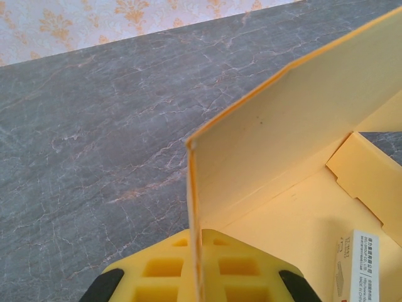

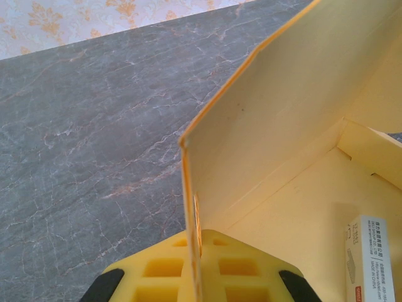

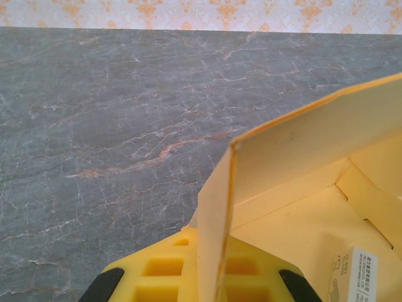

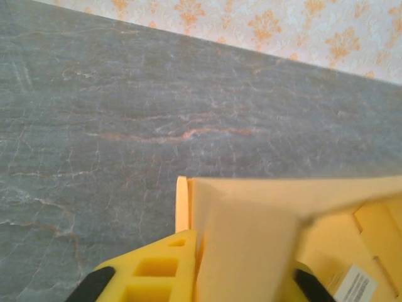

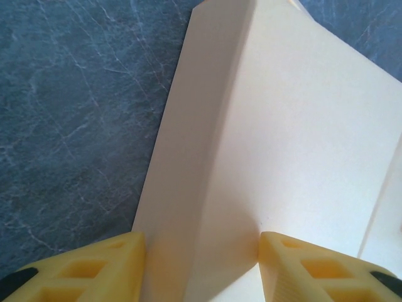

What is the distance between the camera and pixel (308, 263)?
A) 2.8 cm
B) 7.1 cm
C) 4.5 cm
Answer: B)
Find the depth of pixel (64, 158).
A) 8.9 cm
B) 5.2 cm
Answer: A)
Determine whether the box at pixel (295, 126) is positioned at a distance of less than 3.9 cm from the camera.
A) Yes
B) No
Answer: B)
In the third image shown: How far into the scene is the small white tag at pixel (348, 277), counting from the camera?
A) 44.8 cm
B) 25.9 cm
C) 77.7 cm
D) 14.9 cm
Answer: D)
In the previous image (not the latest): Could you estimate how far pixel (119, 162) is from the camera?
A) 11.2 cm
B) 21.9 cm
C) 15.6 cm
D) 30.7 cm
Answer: B)
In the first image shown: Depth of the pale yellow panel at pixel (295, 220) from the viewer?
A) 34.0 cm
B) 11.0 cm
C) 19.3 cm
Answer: C)
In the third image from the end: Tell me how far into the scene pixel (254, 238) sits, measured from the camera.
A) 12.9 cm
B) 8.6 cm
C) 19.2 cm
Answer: C)
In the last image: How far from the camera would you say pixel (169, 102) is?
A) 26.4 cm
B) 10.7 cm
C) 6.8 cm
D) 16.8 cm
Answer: B)
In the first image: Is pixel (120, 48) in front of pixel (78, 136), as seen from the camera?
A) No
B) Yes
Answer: A)
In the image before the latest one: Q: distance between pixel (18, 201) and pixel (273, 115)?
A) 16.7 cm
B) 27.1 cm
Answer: B)
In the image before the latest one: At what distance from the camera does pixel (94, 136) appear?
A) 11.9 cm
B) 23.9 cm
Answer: B)
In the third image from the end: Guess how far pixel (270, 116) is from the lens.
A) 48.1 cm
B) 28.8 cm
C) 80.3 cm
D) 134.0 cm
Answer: B)
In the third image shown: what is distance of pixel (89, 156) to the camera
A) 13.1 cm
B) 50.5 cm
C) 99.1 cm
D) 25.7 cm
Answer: D)
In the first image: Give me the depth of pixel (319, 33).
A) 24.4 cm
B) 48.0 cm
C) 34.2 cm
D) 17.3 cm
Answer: C)
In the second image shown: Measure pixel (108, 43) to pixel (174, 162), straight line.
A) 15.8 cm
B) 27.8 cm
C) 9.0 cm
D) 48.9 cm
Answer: B)
